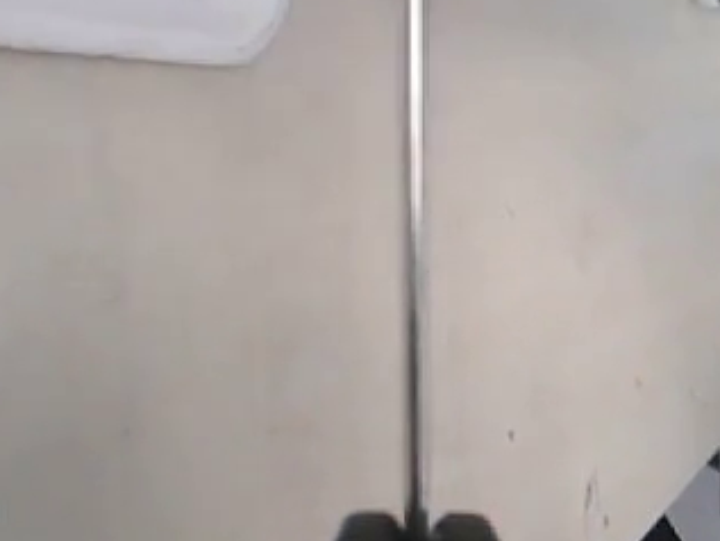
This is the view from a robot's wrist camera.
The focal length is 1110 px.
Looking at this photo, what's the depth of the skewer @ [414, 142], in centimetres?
About 36.1 cm.
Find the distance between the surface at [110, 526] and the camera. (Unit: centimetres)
25.8 cm or so.
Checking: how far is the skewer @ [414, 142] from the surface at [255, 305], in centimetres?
That's roughly 9.0 cm.
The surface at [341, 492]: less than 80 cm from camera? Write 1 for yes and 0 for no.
1
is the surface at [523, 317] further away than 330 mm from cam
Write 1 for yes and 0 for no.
1
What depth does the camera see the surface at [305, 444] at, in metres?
The surface at [305, 444] sits about 0.324 m away.
